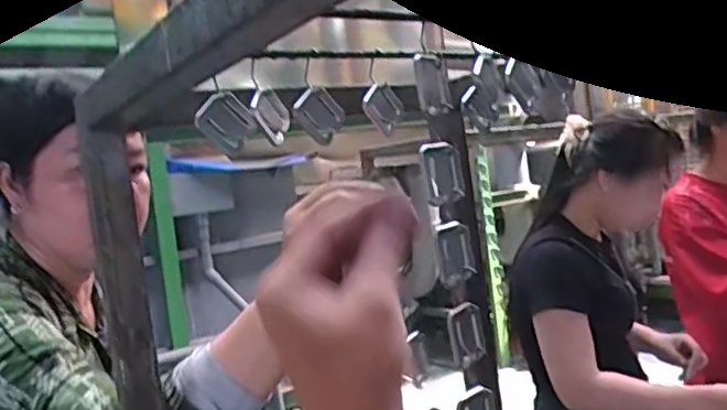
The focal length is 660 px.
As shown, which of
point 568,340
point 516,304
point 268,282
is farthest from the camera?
point 516,304

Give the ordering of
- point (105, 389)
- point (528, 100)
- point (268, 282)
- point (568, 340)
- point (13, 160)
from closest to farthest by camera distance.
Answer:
point (268, 282) → point (528, 100) → point (105, 389) → point (13, 160) → point (568, 340)

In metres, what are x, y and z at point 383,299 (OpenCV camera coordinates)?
(0.009, 0.042, 0.293)

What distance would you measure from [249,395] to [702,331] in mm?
1261

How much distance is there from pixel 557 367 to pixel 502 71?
83.6 centimetres

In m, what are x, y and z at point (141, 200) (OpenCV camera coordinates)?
(-0.278, -0.006, 0.822)

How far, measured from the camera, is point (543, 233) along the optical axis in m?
1.32

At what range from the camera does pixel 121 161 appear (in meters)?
0.51

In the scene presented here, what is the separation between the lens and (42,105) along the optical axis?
0.75 meters

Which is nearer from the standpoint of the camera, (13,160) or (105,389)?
(105,389)

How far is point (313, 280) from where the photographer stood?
30.6 centimetres

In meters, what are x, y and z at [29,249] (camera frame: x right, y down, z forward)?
(-0.413, 0.055, 0.810)

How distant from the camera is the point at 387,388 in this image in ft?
0.93

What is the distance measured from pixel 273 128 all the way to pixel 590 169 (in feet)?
2.99

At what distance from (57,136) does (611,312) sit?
1001mm

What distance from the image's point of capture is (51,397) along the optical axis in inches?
24.79

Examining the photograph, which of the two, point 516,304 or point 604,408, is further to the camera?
point 516,304

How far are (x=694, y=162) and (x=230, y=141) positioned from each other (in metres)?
1.33

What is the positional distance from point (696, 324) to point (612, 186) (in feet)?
1.57

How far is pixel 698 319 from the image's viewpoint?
144.3 centimetres

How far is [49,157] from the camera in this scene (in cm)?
78.7

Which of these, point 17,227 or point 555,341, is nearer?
point 17,227

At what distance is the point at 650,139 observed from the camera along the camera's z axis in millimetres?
1169
